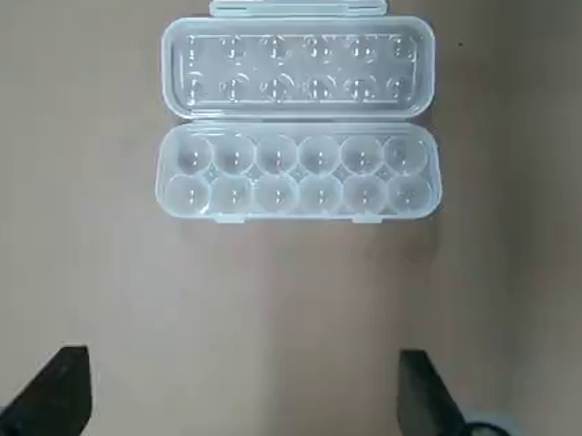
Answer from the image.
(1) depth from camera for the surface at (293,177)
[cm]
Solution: 58.5cm.
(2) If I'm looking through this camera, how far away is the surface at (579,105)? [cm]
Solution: It's roughly 59.8cm from the lens.
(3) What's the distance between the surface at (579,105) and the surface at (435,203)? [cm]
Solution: Somewhere around 20.7cm.
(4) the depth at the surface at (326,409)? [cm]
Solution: Estimated at 66.3cm.
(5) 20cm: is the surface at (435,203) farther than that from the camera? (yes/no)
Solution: yes
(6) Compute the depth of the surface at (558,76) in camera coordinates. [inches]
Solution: Roughly 23.3in.
